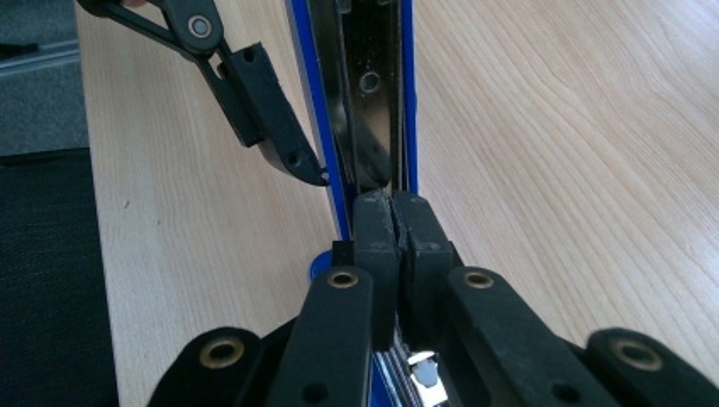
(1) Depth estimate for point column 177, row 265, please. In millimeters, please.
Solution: It's 159 millimeters away.
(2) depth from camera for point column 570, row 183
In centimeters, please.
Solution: Looks like 19 centimeters.
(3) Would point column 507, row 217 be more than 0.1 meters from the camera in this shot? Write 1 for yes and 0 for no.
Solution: 1
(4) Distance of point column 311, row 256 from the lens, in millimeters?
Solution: The camera is 164 millimeters from point column 311, row 256.
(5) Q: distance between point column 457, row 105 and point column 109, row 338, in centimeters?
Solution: About 23 centimeters apart.
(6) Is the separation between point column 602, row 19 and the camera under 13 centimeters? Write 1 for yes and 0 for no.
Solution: 0
